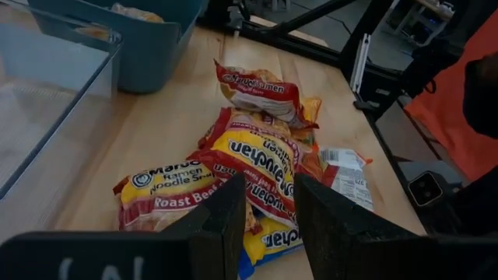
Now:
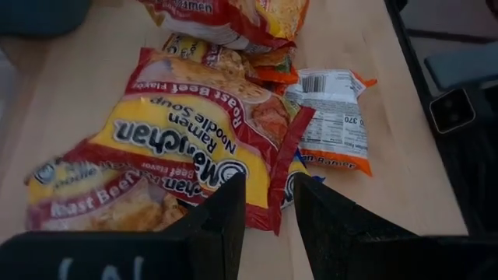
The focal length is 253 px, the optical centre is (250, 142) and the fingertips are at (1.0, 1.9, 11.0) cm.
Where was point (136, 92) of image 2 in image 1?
[236, 127]
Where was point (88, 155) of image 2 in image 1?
[208, 158]
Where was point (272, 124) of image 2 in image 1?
[314, 169]
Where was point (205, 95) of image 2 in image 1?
[279, 138]
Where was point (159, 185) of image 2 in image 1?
[248, 190]
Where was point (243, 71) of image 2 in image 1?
[289, 135]
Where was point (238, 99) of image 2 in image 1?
[297, 145]
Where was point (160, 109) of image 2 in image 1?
[257, 137]
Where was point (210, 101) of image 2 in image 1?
[283, 142]
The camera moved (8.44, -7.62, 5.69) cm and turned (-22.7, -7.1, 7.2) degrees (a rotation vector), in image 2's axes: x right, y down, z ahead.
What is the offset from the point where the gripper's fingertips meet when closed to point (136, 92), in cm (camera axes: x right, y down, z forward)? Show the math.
Match in image 1: (236, 127)
Lens distortion: small
Corrected for the turn = (236, 127) rotated by (22.7, 7.1, -7.2) degrees = (259, 18)
Parallax in x = 259 - 136 = 123 px
Pixels from centre = 259 - 250 = 9 px
Depth = (focal length * move right - pixels from centre * move ahead) / parallax = (253 * 8.44 - 9 * 5.69) / 123 = (2135.32 - 51.21) / 123 = 2084.11 / 123 = 16.9 cm
Right of the camera = (x - centre x) * depth / focal length = (136 - 250) * 16.9 / 253 = -7.6 cm
Down from the camera = (y - centre y) * depth / focal length = (92 - 142) * 16.9 / 253 = -3.3 cm
From the fingertips = (right, down, depth) - fingertips = (-7.6, -3.3, 16.9) - (1.0, 1.9, 11.0) = (-8.6, -5.2, 5.9) cm
Between the fingers? no
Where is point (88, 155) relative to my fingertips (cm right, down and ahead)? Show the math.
Match in image 1: (208, 158)
Lens distortion: small
Corrected for the turn = (208, 158) rotated by (22.7, 7.1, -7.2) degrees = (235, 59)
Parallax in x = 235 - 88 = 147 px
Pixels from centre = 235 - 250 = -15 px
Depth = (focal length * move right - pixels from centre * move ahead) / parallax = (253 * 8.44 - (-15) * 5.69) / 147 = (2135.32 - (-85.35)) / 147 = 2220.67 / 147 = 15.1 cm
Right of the camera ≈ -9.8 cm
Down from the camera ≈ 0.8 cm
From the fingertips = (right, down, depth) - fingertips = (-9.8, 0.8, 15.1) - (1.0, 1.9, 11.0) = (-10.8, -1.1, 4.1) cm
Between the fingers? no
